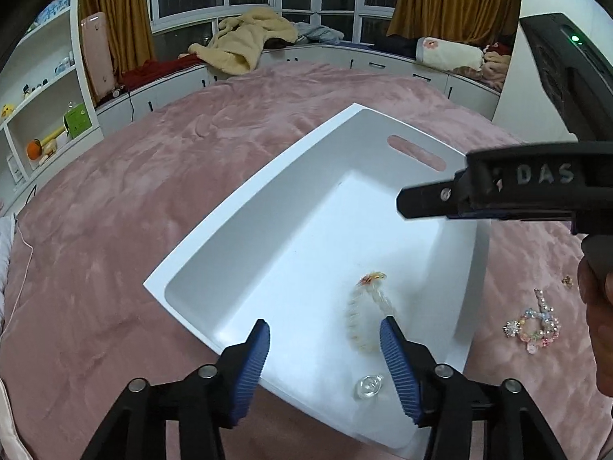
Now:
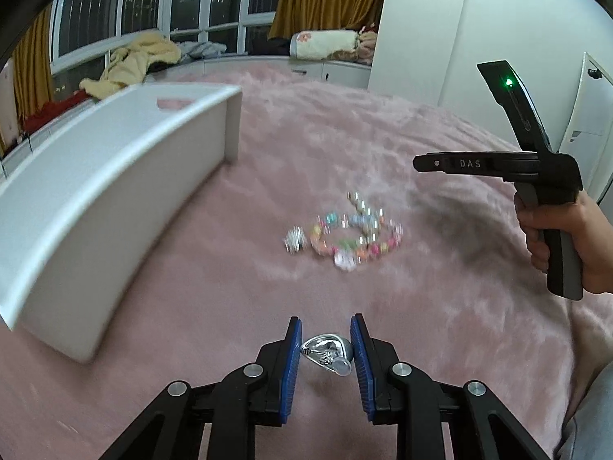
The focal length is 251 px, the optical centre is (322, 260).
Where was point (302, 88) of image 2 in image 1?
[465, 125]
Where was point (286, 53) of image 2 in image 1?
[411, 56]
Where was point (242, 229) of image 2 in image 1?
[483, 315]
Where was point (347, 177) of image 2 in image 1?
[532, 268]
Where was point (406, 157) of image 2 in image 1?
[559, 244]
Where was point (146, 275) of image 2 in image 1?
hidden
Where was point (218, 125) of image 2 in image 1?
hidden
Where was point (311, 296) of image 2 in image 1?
[517, 374]
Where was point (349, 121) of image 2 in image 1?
hidden
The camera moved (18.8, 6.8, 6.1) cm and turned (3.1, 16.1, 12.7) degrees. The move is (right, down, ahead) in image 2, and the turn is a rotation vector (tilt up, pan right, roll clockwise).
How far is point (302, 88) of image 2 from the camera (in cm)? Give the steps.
Same point in image 1: (465, 125)
Lens distortion: too large to triangulate
Depth by eye ≈ 54.7 cm
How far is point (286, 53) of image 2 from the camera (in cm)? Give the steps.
Same point in image 1: (411, 56)
Lens distortion: too large to triangulate
Depth by eye ≈ 135.5 cm
